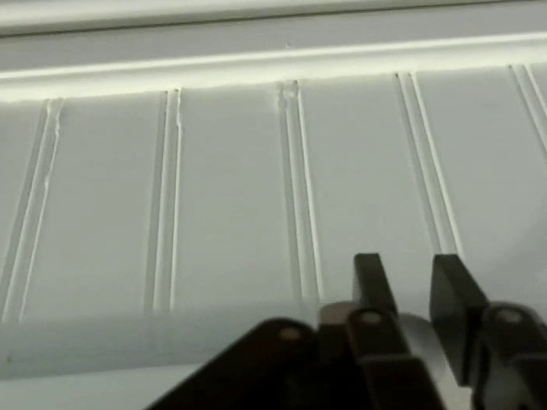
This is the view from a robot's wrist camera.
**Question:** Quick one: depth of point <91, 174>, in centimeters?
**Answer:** Roughly 26.1 centimeters from the viewpoint.

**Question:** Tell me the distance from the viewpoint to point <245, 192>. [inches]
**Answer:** Its depth is about 9.8 inches.

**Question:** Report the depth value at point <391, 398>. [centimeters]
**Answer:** Close to 9.0 centimeters.

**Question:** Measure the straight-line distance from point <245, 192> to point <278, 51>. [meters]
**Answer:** Roughly 0.080 meters.

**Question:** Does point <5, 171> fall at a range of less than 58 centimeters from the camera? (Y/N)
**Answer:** Y

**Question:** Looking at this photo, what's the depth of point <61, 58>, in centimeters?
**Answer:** Roughly 29.2 centimeters from the viewpoint.

